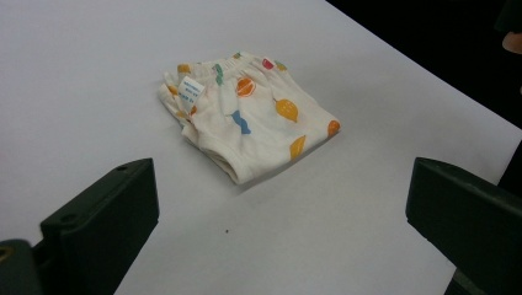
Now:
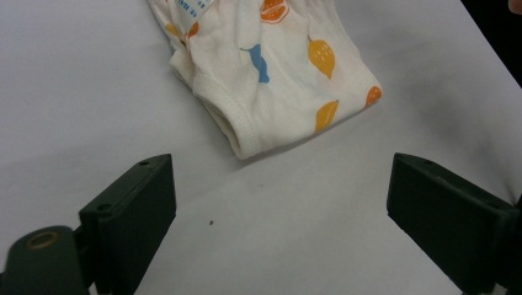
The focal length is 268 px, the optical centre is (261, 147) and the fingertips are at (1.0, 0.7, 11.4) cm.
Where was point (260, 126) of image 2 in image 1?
[248, 160]
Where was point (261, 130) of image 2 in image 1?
[249, 162]
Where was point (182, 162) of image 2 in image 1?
[199, 194]
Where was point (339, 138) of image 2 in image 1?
[314, 161]
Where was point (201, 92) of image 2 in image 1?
[204, 146]
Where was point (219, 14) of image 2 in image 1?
[208, 98]
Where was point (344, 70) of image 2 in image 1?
[306, 115]
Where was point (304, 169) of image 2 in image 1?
[290, 186]
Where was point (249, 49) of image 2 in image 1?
[231, 114]
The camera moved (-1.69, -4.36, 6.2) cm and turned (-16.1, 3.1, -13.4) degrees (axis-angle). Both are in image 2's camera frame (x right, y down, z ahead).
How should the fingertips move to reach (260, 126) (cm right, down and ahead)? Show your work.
Same point in image 1: (248, 160)
Lens distortion: small
With the camera's turn undone = (248, 160) rotated by (16.1, -3.1, 13.4) degrees = (239, 79)
Parallax in y = 79 - 126 = -47 px
Pixels from centre = 79 - 147 = -68 px
Depth = (focal length * move down - pixels from centre * move ahead) / parallax = (268 * (-4.36) - (-68) * 6.2) / (-47) = (-1168.48 - (-421.6)) / (-47) = -746.88 / (-47) = 15.9 cm
Right of the camera = (x - centre x) * depth / focal length = (260 - 261) * 15.9 / 268 = -0.1 cm
Down from the camera = (y - centre y) * depth / focal length = (126 - 147) * 15.9 / 268 = -1.2 cm
From the fingertips = (right, down, depth) - fingertips = (-0.1, -1.2, 15.9) - (1.0, 0.7, 11.4) = (-1.1, -1.9, 4.5) cm
Is that point where the fingertips would close? no
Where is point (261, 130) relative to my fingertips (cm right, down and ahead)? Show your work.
Same point in image 1: (249, 162)
Lens distortion: small
With the camera's turn undone = (249, 162) rotated by (16.1, -3.1, 13.4) degrees = (240, 81)
Parallax in y = 81 - 130 = -49 px
Pixels from centre = 81 - 147 = -66 px
Depth = (focal length * move down - pixels from centre * move ahead) / parallax = (268 * (-4.36) - (-66) * 6.2) / (-49) = (-1168.48 - (-409.2)) / (-49) = -759.28 / (-49) = 15.5 cm
Right of the camera = (x - centre x) * depth / focal length = (261 - 261) * 15.5 / 268 = 0.0 cm
Down from the camera = (y - centre y) * depth / focal length = (130 - 147) * 15.5 / 268 = -1.0 cm
From the fingertips = (right, down, depth) - fingertips = (0.0, -1.0, 15.5) - (1.0, 0.7, 11.4) = (-1.0, -1.7, 4.1) cm
Is that point where the fingertips would close? no
